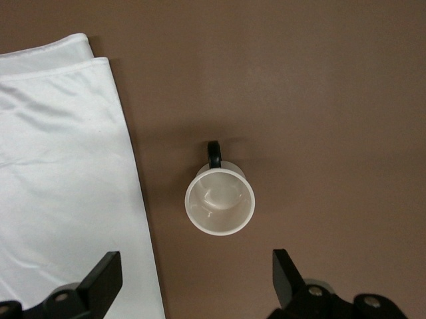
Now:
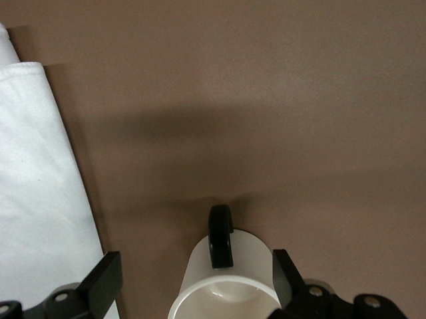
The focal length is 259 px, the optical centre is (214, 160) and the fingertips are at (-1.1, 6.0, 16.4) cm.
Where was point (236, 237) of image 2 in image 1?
[223, 163]
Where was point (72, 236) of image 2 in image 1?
[119, 167]
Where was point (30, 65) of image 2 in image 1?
[101, 59]
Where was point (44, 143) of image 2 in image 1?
[106, 106]
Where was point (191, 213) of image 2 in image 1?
[195, 151]
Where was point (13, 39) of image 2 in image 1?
[90, 43]
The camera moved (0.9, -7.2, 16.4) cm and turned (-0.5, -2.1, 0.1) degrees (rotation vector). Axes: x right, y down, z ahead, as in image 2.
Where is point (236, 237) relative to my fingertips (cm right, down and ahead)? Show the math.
Same point in image 1: (223, 163)
Lens distortion: small
Without the rotation = (223, 163) rotated by (0.5, 2.1, -0.1) degrees = (233, 161)
Shift in y = 161 - 237 = -76 px
Pixels from centre = 161 - 160 = 1 px
Depth = (focal length * move down - pixels from centre * move ahead) / shift = (259 * (-7.2) - 1 * 16.4) / (-76) = (-1864.8 - 16.4) / (-76) = -1881.2 / (-76) = 24.8 cm
Right of the camera = (x - centre x) * depth / focal length = (236 - 214) * 24.8 / 259 = 2.1 cm
Down from the camera = (y - centre y) * depth / focal length = (237 - 160) * 24.8 / 259 = 7.4 cm
Offset = (right, down, depth) - fingertips = (2.1, 7.4, 24.8) - (-1.1, 6.0, 16.4) = (3.2, 1.4, 8.4) cm
Between the fingers? no
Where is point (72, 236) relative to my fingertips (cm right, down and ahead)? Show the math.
Same point in image 1: (119, 167)
Lens distortion: small
Without the rotation = (119, 167) rotated by (0.5, 2.1, -0.1) degrees = (130, 165)
Shift in y = 165 - 236 = -71 px
Pixels from centre = 165 - 160 = 5 px
Depth = (focal length * move down - pixels from centre * move ahead) / shift = (259 * (-7.2) - 5 * 16.4) / (-71) = (-1864.8 - 82) / (-71) = -1946.8 / (-71) = 27.4 cm
Right of the camera ≈ -15.3 cm
Down from the camera ≈ 8.1 cm
Offset = (right, down, depth) - fingertips = (-15.3, 8.1, 27.4) - (-1.1, 6.0, 16.4) = (-14.2, 2.1, 11.0) cm
Between the fingers? no
